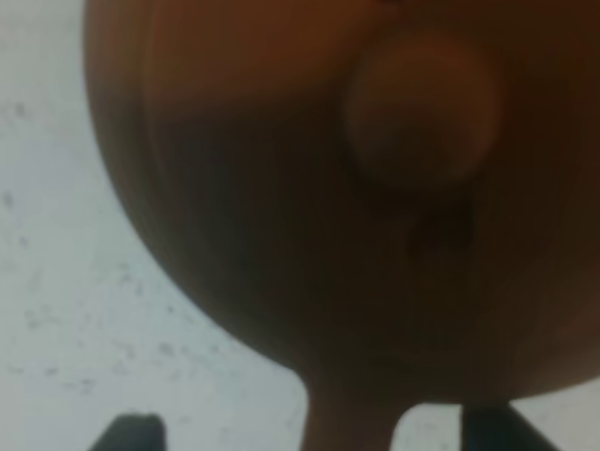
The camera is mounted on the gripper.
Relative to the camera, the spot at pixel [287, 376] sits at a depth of 19 cm.
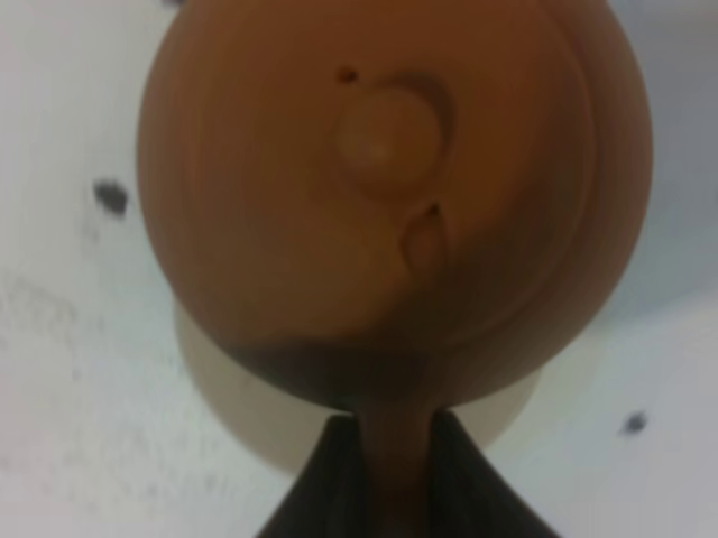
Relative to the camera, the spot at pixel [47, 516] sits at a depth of 23 cm.
